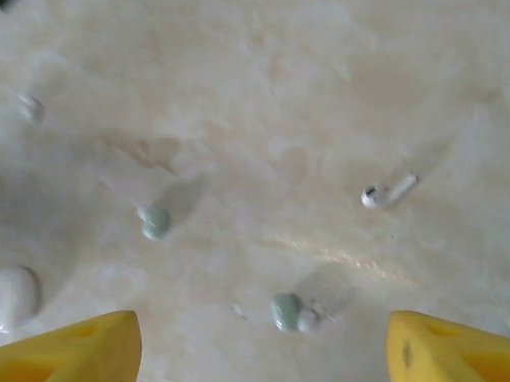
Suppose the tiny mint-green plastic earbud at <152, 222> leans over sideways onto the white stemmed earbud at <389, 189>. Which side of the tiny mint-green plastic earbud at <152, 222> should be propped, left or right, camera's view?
right

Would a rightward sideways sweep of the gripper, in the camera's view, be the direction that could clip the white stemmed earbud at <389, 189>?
yes

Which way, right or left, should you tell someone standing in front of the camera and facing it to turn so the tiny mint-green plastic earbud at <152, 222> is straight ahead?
right

